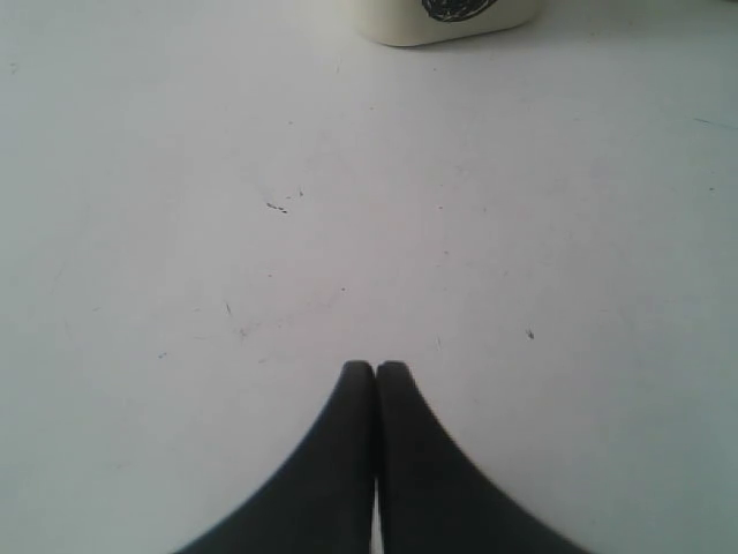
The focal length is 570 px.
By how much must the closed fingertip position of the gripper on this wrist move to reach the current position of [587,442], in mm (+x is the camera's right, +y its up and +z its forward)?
(82, -40, 97)

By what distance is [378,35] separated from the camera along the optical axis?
414 mm

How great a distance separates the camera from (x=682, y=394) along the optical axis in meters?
0.23

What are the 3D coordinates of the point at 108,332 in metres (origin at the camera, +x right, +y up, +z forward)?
(-0.116, -0.037, 0.256)

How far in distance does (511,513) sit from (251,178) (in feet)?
0.93

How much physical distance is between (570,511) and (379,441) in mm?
142

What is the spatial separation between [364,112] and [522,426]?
225mm

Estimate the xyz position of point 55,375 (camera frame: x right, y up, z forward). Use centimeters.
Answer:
(-13.1, -5.2, 24.2)

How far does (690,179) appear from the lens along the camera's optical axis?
31.9 cm

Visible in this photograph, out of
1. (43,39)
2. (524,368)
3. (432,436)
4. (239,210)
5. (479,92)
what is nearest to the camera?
(432,436)

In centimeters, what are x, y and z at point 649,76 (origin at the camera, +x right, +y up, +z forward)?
(19.2, 11.9, 39.0)

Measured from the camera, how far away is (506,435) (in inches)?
8.62

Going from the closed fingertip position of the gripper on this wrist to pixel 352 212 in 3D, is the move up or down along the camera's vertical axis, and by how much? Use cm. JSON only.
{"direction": "up", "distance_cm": 5.3}

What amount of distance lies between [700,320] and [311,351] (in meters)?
0.17

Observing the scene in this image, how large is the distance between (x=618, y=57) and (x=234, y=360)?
13.45 inches

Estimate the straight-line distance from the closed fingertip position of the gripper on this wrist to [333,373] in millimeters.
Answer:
122

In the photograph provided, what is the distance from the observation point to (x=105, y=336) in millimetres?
255

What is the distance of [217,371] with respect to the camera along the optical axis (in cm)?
24.1

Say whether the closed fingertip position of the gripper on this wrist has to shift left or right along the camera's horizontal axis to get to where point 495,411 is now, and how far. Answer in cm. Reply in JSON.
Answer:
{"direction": "right", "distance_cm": 4.9}

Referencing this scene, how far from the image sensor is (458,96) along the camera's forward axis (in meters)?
0.38

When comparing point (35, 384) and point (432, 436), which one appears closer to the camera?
point (432, 436)

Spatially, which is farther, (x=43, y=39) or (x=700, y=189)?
(x=43, y=39)

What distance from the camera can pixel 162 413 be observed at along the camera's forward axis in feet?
0.75

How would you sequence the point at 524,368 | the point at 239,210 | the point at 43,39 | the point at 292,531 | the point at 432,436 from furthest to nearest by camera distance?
the point at 43,39 → the point at 239,210 → the point at 524,368 → the point at 432,436 → the point at 292,531

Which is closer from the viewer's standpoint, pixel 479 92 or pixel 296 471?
pixel 296 471

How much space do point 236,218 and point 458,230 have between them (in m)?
0.12

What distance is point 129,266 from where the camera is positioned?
283mm
